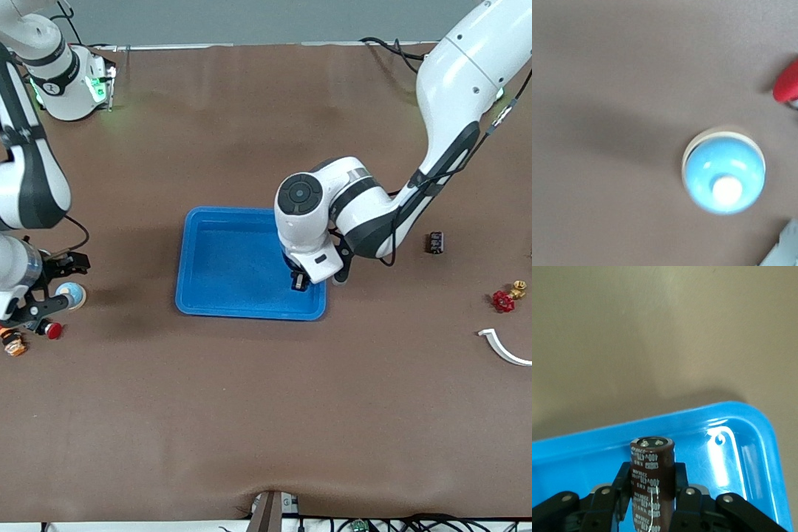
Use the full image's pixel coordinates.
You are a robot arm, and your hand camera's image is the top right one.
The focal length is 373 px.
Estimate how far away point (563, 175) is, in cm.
31.1
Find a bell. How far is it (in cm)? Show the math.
Pixel: (723, 170)
Endpoints: (723, 128), (723, 214)
Size in pixels = 214 - 128 = 86 px
Actual size: about 6.3 cm
Depth = focal length * actual size / size in pixels = 373 * 6.3 / 86 = 27.3 cm
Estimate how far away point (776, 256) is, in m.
0.297
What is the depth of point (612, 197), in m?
0.314
